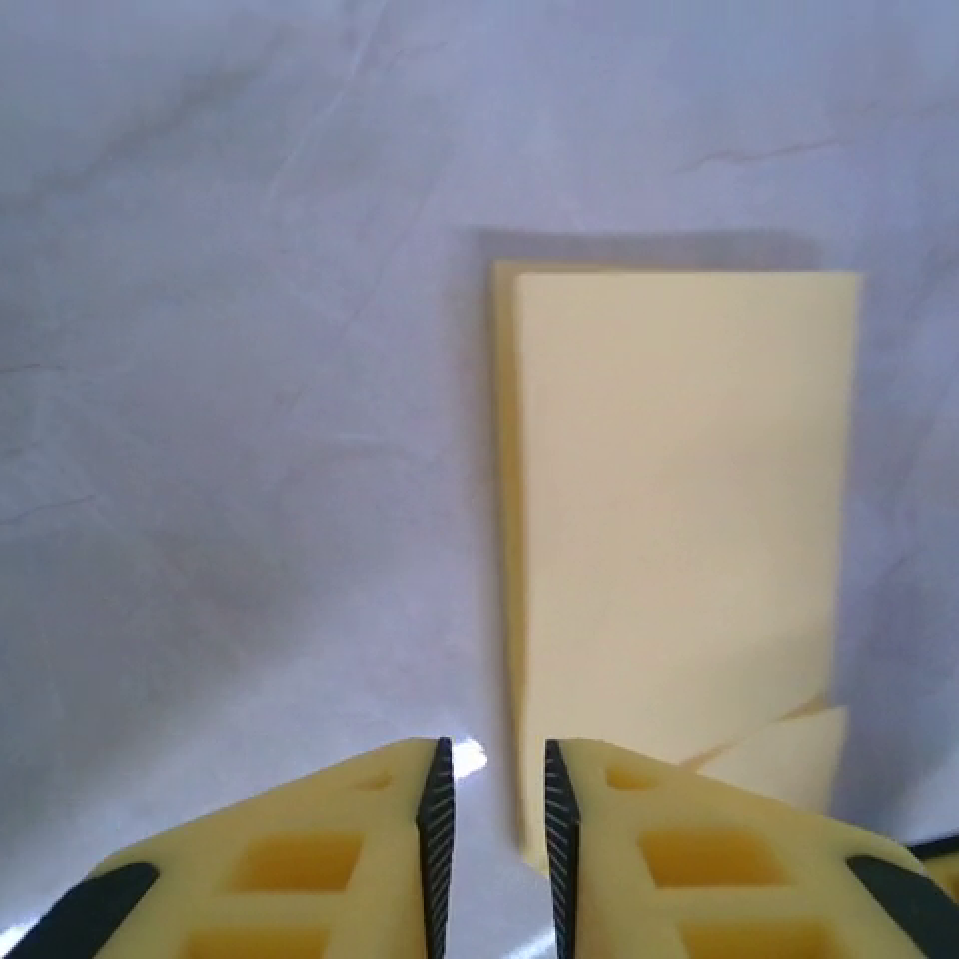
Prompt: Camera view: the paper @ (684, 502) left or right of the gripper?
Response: Right.

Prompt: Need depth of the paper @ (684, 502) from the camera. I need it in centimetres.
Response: About 15.5 cm.

